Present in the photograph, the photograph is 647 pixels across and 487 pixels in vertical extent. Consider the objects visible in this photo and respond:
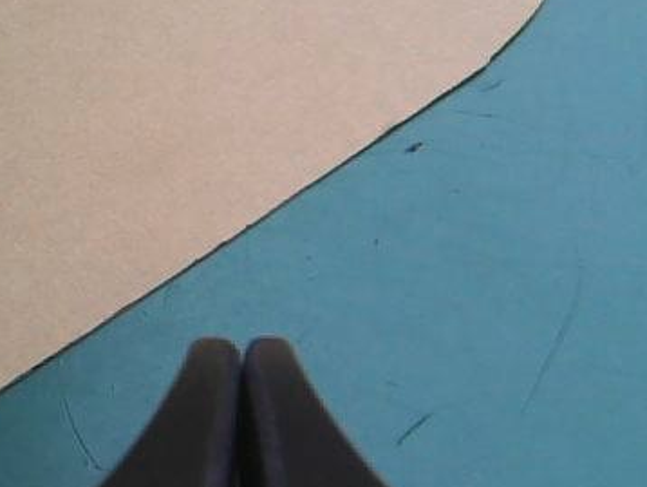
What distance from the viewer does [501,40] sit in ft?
0.903

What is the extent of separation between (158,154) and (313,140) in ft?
0.147

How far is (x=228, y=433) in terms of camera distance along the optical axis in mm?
95

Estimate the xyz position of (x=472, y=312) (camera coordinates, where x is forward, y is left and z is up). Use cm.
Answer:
(24.3, -3.9, -1.8)

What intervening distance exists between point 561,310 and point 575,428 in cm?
3.0

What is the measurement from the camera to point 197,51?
0.859 feet

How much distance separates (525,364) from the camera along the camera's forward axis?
24.0 centimetres

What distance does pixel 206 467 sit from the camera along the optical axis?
87 mm

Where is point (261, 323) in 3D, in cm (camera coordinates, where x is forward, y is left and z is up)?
(23.4, 1.6, -2.1)

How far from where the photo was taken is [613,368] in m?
0.242

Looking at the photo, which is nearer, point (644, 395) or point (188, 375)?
point (188, 375)

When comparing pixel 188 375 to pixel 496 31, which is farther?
pixel 496 31

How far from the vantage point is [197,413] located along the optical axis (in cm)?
9.7

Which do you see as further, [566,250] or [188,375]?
[566,250]

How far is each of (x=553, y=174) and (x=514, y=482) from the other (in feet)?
0.281

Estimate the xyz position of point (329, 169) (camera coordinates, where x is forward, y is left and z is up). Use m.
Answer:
(0.253, -0.002, 0.021)

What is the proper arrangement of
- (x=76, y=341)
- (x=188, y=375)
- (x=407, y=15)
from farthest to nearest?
(x=407, y=15), (x=76, y=341), (x=188, y=375)

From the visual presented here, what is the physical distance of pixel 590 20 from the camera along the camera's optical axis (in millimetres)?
282

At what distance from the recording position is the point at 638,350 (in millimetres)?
245

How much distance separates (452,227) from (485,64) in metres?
0.055

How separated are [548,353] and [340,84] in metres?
0.094

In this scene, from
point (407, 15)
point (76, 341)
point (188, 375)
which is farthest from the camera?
point (407, 15)

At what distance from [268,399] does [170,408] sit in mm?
11
